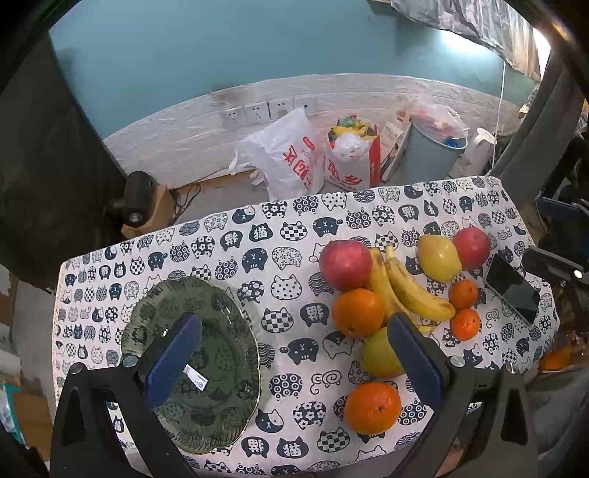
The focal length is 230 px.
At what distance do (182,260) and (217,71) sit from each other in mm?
601

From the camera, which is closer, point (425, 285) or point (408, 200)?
point (425, 285)

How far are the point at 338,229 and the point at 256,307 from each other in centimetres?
17.3

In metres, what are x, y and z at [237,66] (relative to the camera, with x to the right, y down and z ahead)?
(-0.172, -0.564, 0.520)

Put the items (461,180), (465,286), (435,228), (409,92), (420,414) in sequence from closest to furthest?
(420,414), (465,286), (435,228), (461,180), (409,92)

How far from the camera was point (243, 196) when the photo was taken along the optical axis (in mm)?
894

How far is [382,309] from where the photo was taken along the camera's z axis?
250mm

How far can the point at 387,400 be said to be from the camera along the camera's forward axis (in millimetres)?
188

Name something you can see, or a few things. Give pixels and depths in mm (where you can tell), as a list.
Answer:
- red bag [351,158]: 628 mm
- black phone [513,288]
- blue bin [434,154]: 641 mm
- white plastic bag [284,158]: 676 mm
- green glass plate [221,368]
- cat-print cloth [258,235]: 338 mm

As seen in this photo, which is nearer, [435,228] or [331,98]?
[435,228]

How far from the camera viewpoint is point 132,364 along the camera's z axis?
2.51 inches

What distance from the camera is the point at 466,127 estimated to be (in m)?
0.531

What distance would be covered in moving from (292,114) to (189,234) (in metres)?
0.567

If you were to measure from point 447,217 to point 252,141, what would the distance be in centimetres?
59.0

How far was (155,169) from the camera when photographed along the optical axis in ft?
2.586

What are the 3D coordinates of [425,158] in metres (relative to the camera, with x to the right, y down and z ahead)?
(0.488, -0.331, 0.686)

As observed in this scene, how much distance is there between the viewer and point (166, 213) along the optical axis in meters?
0.843

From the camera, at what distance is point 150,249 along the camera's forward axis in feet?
1.169
